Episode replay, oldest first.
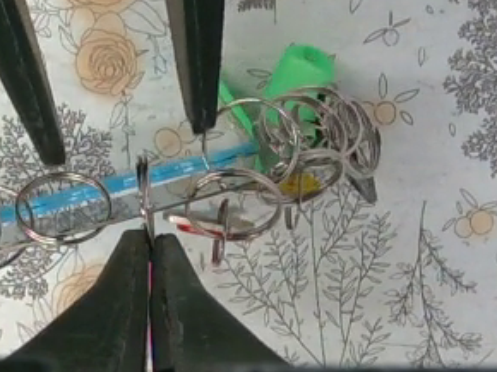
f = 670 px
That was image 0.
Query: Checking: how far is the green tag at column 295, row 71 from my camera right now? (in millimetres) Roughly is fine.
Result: Approx. 259 mm.
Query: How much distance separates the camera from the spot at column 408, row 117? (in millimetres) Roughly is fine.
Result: Approx. 289 mm.
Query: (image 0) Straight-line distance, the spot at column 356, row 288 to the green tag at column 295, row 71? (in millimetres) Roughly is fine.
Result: Approx. 97 mm.
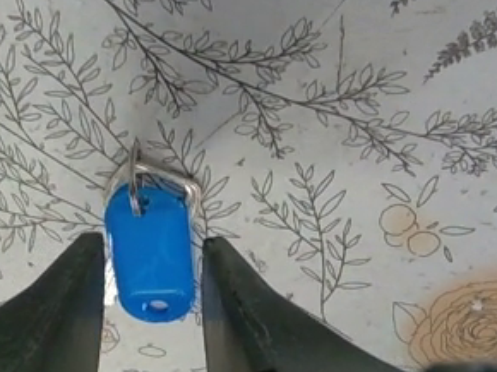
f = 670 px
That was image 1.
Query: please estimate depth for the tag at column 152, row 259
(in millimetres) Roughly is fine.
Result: Approx. 177 mm.
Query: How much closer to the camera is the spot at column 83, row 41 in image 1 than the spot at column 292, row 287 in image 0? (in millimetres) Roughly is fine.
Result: 138 mm.
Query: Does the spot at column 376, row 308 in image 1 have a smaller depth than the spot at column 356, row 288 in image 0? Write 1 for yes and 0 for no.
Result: 1
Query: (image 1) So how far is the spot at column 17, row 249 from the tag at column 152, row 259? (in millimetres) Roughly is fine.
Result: Approx. 41 mm.
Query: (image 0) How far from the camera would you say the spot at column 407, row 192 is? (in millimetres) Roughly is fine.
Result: Approx. 291 mm.
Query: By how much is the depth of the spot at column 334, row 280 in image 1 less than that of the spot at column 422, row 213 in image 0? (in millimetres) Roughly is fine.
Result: 103 mm.
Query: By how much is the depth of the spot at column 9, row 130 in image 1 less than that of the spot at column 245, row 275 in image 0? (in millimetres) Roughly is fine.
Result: 123 mm.
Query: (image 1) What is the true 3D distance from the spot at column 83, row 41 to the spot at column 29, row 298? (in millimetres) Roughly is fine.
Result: Approx. 74 mm.
